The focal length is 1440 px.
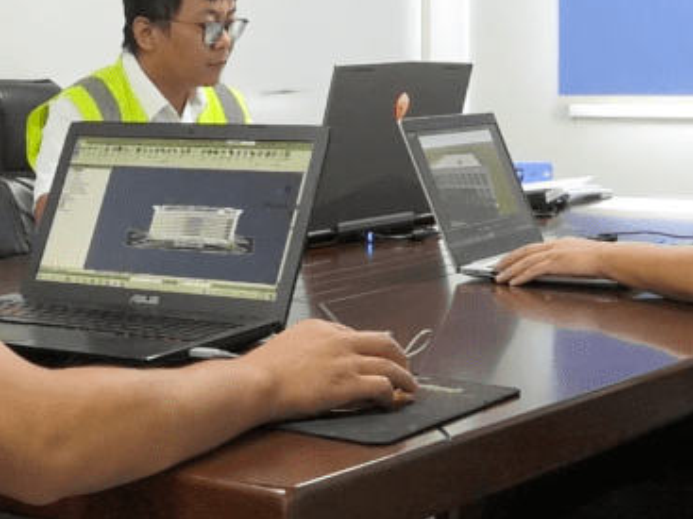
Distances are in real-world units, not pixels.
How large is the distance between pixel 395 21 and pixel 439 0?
9.4 inches

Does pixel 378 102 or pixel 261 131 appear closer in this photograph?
pixel 261 131

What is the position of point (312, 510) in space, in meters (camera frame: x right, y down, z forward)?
(-0.03, 0.18, 1.06)

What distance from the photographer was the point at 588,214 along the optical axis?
3.11 m

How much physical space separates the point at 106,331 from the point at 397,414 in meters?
0.40

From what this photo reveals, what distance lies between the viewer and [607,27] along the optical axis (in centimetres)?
500

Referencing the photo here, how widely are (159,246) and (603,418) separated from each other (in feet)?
1.81

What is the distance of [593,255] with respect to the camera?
1.96 meters

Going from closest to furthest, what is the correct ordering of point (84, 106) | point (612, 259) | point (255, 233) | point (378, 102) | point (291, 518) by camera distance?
1. point (291, 518)
2. point (255, 233)
3. point (612, 259)
4. point (378, 102)
5. point (84, 106)

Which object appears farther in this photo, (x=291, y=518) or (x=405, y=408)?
(x=405, y=408)

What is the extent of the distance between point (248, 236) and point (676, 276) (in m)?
0.59

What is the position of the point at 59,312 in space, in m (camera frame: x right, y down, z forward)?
(-0.33, 0.06, 1.67)

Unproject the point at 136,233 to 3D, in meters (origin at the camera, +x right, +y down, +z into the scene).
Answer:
(-0.25, -0.03, 1.68)

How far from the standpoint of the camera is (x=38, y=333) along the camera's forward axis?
5.00ft

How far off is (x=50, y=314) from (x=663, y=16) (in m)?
3.62

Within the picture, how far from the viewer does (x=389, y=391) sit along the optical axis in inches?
50.1

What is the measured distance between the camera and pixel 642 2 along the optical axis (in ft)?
16.1

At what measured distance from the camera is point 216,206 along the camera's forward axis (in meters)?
1.63

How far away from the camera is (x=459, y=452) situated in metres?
1.20

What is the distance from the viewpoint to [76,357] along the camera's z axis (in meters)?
1.42

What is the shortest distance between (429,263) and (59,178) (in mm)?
735

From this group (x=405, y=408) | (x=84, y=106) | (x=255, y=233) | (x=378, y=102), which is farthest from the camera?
(x=84, y=106)

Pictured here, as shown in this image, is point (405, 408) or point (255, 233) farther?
point (255, 233)
